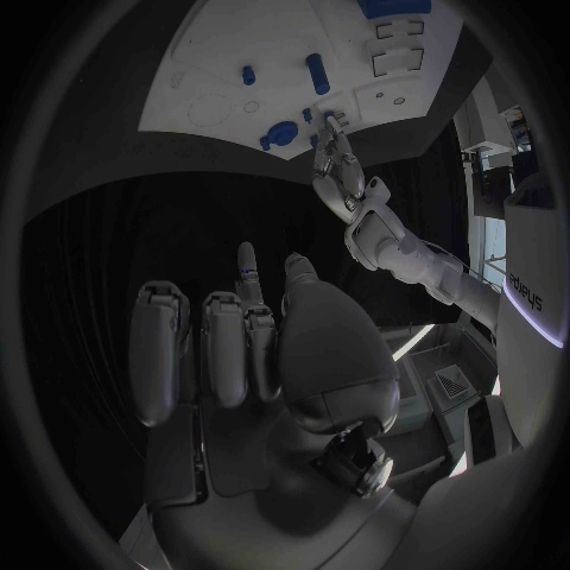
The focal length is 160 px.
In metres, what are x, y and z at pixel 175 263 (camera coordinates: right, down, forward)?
(-0.515, -0.084, 0.664)

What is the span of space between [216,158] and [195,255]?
50.7 centimetres

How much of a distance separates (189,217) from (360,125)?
28.58 inches

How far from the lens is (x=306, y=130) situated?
0.906ft

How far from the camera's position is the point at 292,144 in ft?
1.073

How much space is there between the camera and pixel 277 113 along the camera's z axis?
0.208 m

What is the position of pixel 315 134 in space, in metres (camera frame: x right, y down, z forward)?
(0.078, -0.279, 0.302)

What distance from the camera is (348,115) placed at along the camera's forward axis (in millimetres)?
226

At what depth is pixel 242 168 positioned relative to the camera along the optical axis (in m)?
0.399

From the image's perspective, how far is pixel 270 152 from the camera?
13.54 inches

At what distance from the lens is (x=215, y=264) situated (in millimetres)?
758

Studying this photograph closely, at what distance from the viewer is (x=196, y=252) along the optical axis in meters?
0.708

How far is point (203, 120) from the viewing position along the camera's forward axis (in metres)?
0.169

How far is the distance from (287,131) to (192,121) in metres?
0.170

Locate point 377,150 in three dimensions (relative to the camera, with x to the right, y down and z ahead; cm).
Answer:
(33.1, -37.4, 41.8)

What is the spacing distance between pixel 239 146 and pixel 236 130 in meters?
0.067

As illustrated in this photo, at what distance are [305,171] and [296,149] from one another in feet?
0.751

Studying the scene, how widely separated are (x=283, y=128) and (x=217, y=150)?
0.138 m
